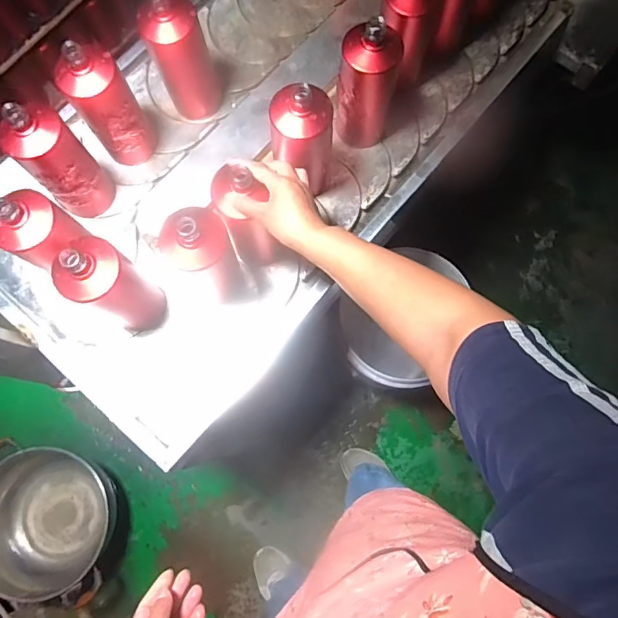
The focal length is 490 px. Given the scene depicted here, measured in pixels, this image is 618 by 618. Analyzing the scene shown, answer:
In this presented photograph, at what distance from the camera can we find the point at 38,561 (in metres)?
1.16

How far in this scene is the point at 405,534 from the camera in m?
0.59

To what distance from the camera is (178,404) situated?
2.394 ft

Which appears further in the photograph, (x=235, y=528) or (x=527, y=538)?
(x=235, y=528)

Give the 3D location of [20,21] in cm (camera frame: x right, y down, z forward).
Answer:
(-75.2, -74.8, 128.6)

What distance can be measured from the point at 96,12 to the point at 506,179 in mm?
1305

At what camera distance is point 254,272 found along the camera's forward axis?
0.75 meters

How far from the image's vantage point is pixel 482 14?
83.6 centimetres

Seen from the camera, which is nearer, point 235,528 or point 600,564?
point 600,564

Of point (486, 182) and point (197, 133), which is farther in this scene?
point (486, 182)

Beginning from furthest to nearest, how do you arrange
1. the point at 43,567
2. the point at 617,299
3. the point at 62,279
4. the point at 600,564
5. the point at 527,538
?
1. the point at 617,299
2. the point at 43,567
3. the point at 62,279
4. the point at 527,538
5. the point at 600,564

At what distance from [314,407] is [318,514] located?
0.888 feet

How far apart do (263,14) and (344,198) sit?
1.258ft

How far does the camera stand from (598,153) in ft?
5.08

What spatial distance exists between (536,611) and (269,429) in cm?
114.0

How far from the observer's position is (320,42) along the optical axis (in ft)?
2.79

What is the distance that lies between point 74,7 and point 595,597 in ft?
5.55

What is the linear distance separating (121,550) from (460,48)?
1391 mm

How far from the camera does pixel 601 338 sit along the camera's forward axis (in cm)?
137.0

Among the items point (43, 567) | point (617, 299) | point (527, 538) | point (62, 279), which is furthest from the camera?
point (617, 299)

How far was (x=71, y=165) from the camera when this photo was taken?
679mm

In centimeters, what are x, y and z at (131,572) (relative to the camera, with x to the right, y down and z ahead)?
(-46.5, 68.8, 129.1)

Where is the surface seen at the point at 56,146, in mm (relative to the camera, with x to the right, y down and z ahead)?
(-336, -215, 656)
